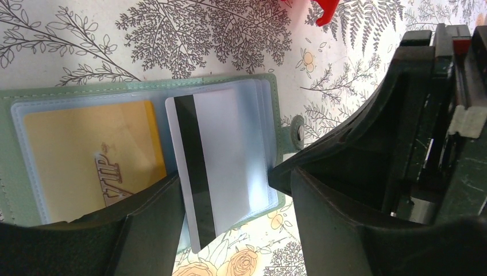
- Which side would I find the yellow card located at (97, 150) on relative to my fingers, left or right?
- Left, no doubt.
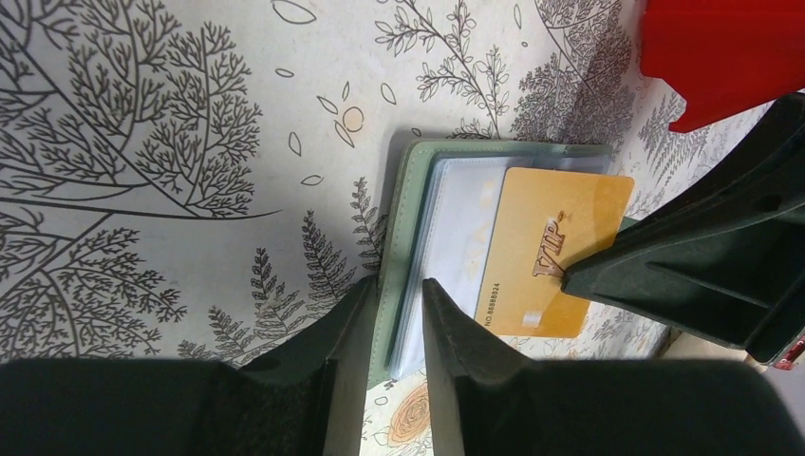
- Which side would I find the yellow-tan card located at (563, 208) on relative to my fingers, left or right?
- Right, no doubt.
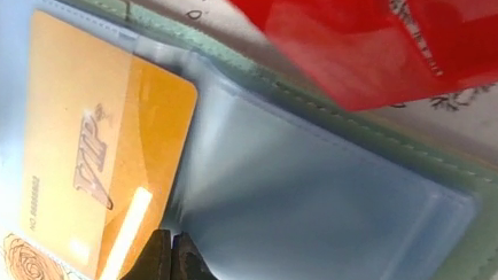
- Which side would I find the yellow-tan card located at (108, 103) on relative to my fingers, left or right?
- Left, no doubt.
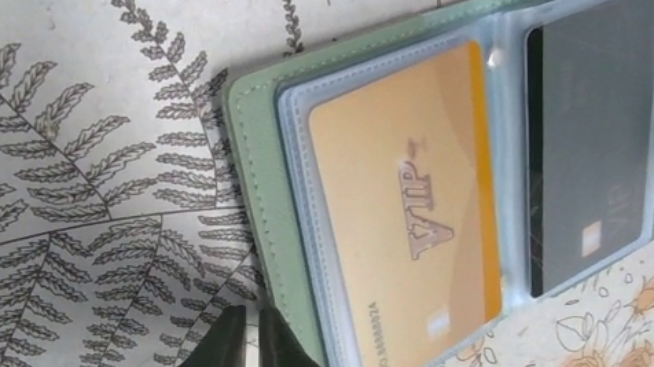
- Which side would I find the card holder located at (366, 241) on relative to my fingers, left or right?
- Right, no doubt.
